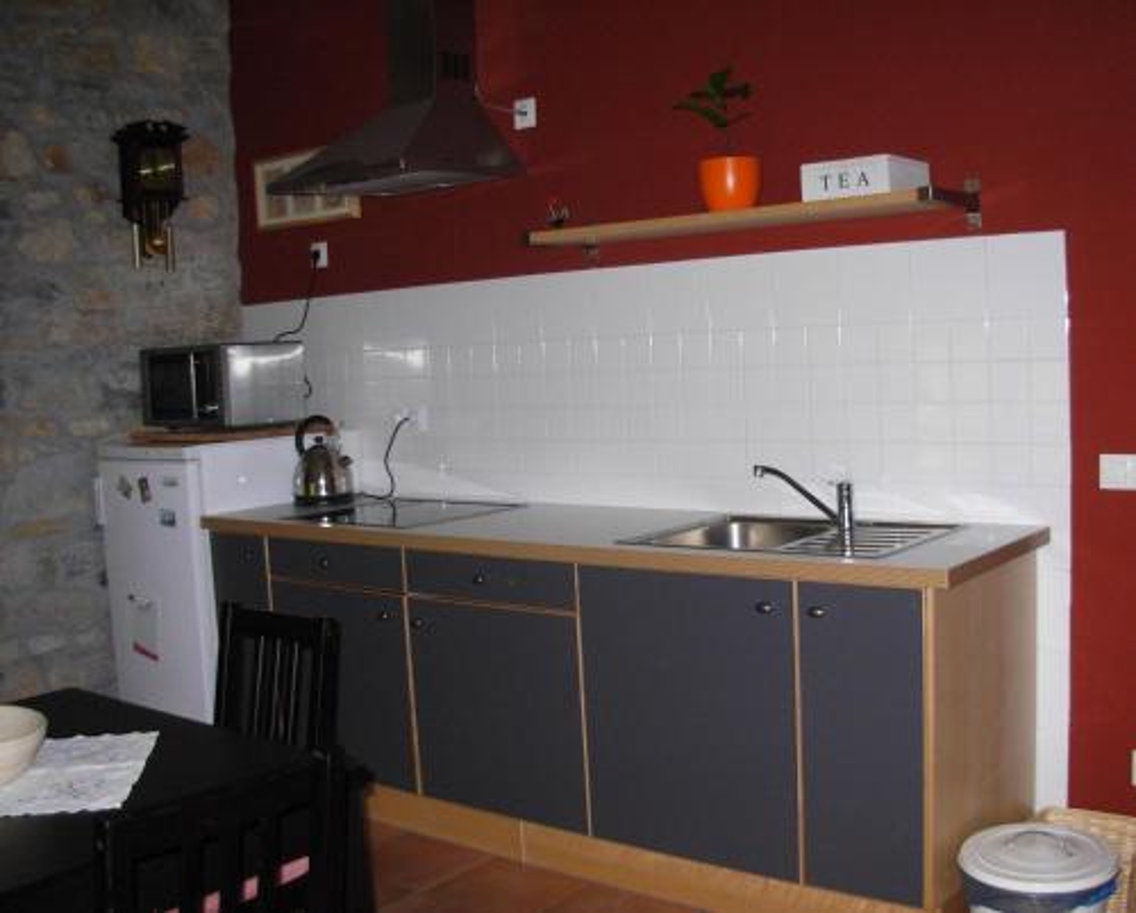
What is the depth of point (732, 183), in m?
3.322
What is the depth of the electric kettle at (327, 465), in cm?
420.7
